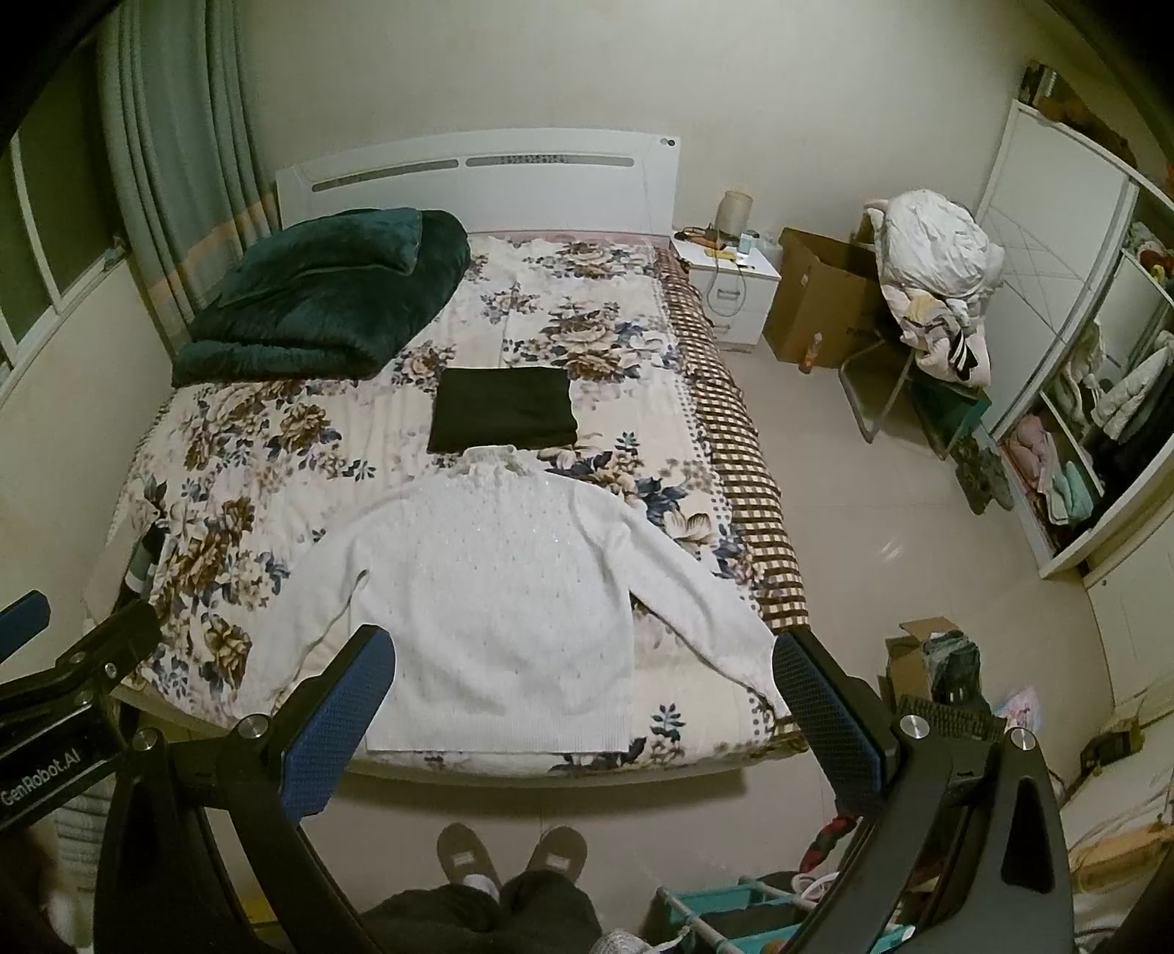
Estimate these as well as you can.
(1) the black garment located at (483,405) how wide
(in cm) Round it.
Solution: 30
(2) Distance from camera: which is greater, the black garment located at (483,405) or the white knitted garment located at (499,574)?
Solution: black garment
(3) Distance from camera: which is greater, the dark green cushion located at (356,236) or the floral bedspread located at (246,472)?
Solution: dark green cushion
